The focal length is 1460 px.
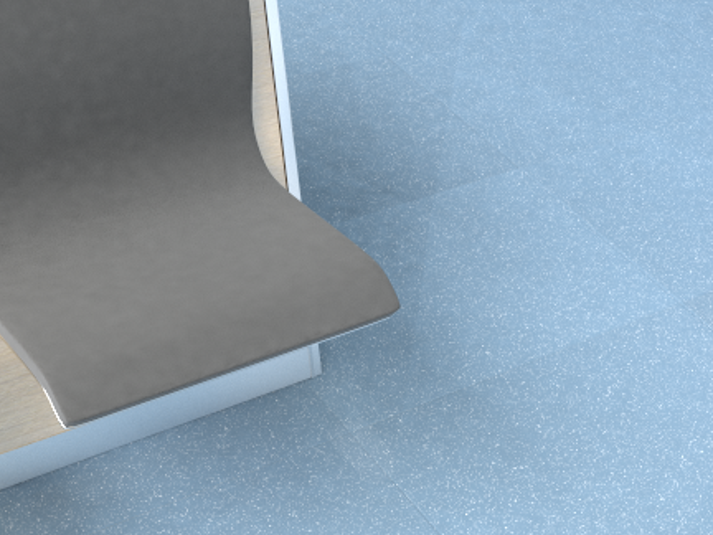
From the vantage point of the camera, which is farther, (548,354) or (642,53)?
(642,53)

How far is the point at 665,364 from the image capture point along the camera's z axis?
2552 millimetres

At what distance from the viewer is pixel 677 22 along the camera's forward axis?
11.8ft

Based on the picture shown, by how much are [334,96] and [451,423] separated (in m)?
1.01

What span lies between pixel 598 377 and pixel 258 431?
0.61 m

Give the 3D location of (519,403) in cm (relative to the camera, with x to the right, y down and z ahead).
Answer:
(27, 23, 243)

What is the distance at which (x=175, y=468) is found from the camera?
7.35 feet

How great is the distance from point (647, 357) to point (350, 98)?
946 millimetres

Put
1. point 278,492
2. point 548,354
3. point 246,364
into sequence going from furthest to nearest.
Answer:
point 548,354, point 278,492, point 246,364

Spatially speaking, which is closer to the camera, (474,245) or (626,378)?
(626,378)

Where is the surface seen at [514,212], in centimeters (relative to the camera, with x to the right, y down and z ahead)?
(31, -11, 288)

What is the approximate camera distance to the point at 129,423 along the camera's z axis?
89.2 inches

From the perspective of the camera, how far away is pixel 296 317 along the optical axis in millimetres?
1928

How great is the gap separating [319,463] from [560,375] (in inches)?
18.9

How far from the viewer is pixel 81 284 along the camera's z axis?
1.95m

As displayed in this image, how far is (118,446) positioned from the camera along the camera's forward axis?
2.26 m

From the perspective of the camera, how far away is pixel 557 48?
3426 mm

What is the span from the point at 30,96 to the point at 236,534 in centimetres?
69

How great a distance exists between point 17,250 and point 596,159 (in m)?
1.44

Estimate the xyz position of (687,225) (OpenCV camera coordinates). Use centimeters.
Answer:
(66, -8, 290)

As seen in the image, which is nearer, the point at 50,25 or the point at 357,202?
the point at 50,25

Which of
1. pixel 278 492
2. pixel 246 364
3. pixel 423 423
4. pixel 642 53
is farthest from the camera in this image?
pixel 642 53

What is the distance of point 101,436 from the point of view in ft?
7.36
